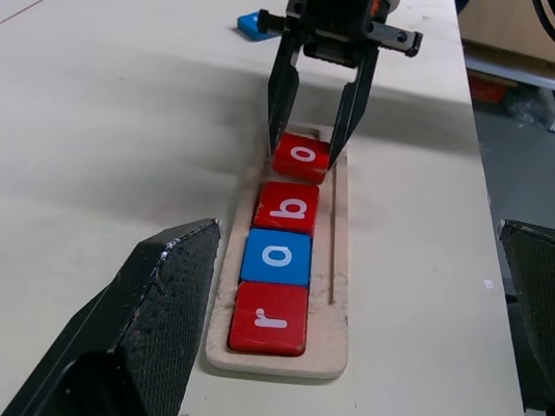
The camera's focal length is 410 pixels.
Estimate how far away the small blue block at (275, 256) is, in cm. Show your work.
Real size ≈ 3.2 cm
Endpoints: (244, 253), (310, 261)
Size in the image = √((310 - 244)² + (261 - 253)²) = 66 px
Depth = focal length × real size / size in the image = 410 × 3.2 / 66 = 19.9 cm
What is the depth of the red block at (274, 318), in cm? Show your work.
Real size ≈ 3.1 cm
Endpoints: (233, 316), (306, 321)
Size in the image = √((306 - 233)² + (321 - 316)²) = 73 px
Depth = focal length × real size / size in the image = 410 × 3.1 / 73 = 17.4 cm
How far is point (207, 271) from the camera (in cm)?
9.5
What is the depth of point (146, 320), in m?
0.065
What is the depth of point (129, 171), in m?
0.232
